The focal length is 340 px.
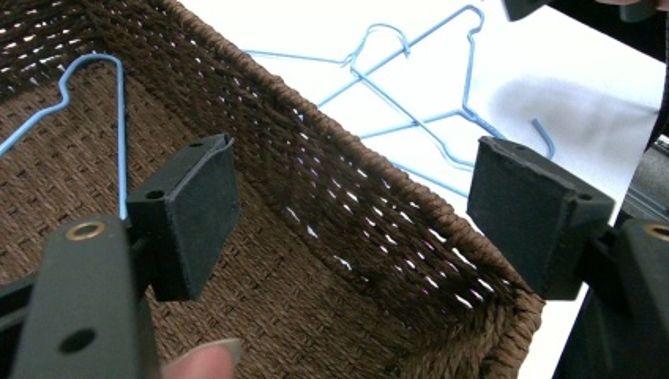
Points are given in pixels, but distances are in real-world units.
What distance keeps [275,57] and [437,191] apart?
0.703 ft

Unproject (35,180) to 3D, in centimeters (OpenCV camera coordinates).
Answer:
(-21.2, -0.6, 24.1)

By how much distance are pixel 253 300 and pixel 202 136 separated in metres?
0.143

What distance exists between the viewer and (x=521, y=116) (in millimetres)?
371

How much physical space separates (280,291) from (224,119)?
0.397 ft

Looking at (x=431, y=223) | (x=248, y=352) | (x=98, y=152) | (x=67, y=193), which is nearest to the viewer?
(x=431, y=223)

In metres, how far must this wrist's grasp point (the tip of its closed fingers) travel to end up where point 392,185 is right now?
0.045

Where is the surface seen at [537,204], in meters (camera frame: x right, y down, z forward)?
(0.049, 0.004, 0.083)

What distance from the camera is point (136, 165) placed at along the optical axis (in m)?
0.260

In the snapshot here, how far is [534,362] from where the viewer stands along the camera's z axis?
234 mm

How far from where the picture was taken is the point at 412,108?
1.146 ft

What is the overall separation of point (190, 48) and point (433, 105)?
0.803ft

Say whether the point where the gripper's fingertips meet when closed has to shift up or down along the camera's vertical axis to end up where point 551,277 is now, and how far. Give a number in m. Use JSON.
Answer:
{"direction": "down", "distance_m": 0.025}

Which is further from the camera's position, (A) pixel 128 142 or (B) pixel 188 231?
(A) pixel 128 142

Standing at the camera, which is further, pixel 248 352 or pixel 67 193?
pixel 67 193

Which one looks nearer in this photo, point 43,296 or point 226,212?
point 43,296

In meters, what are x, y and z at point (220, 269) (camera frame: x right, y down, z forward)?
(-0.076, 0.053, 0.228)

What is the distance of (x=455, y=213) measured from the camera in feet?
0.458

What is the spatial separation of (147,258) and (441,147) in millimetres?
295

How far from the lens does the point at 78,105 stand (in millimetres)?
280

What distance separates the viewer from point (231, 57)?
0.175 meters

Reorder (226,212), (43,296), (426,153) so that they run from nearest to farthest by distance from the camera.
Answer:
(43,296) < (226,212) < (426,153)

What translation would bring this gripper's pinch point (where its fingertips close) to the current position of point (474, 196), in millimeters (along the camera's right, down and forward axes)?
(40, 7, 3)

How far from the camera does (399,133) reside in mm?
328

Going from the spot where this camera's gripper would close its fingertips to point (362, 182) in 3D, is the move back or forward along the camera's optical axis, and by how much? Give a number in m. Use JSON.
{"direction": "forward", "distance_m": 0.056}

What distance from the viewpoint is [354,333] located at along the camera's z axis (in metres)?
0.220

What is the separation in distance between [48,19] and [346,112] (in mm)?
256
